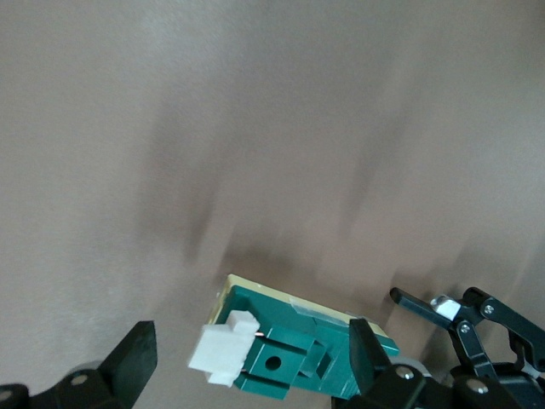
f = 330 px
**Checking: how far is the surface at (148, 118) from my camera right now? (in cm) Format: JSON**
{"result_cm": 17.7}

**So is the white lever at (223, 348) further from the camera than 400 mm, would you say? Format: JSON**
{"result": false}

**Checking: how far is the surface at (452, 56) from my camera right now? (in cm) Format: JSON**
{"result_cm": 21.0}

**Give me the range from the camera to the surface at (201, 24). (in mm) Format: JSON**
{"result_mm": 174}

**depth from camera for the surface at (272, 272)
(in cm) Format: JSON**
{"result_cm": 21.2}

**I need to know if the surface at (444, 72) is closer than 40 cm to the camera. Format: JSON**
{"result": true}

